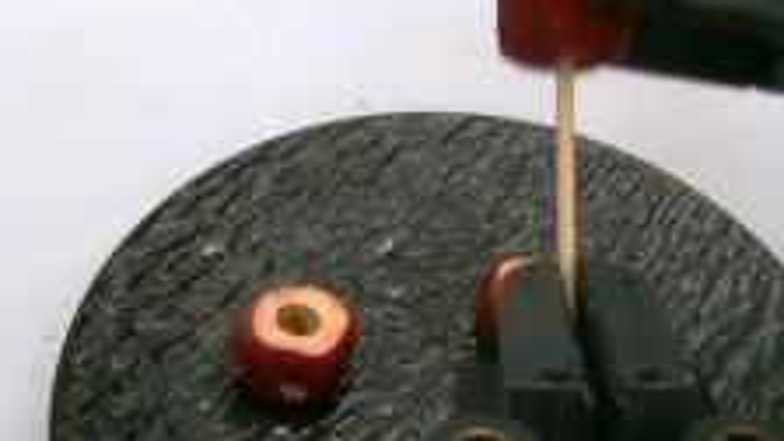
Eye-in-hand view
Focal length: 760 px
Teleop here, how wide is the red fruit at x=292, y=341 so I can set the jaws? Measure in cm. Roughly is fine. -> 3 cm
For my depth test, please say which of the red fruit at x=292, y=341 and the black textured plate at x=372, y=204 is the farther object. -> The black textured plate
